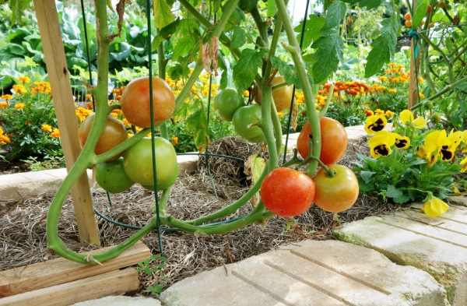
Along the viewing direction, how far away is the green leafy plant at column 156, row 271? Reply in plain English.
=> Estimated at 75.5 cm.
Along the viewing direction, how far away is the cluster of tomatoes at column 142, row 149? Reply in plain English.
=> Estimated at 66.5 cm.
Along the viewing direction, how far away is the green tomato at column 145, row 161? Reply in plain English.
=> Estimated at 66.4 cm.
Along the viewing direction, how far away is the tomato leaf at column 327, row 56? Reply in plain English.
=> Estimated at 64.7 cm.
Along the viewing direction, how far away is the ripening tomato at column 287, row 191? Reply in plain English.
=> Estimated at 58.3 cm.
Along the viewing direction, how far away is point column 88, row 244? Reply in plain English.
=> Estimated at 82.3 cm.
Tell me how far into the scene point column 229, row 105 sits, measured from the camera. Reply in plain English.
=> Looks like 79.2 cm.
